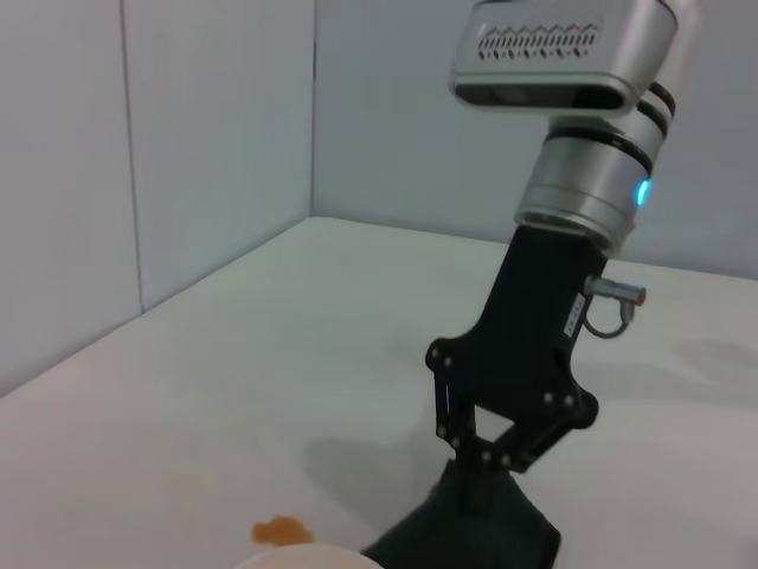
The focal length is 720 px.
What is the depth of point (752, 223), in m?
0.84
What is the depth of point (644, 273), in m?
0.85
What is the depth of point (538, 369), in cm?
34.3
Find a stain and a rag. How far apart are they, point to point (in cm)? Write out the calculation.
Stain: at (282, 531), depth ≈ 40.9 cm
Rag: at (474, 535), depth ≈ 34.3 cm
Gap in the image plane ≈ 10.1 cm
Depth gap = 40.9 - 34.3 = 6.6 cm
Total distance = √(gap in the image plane² + depth gap²) = √(10.1² + 6.6²) = 12.1 cm
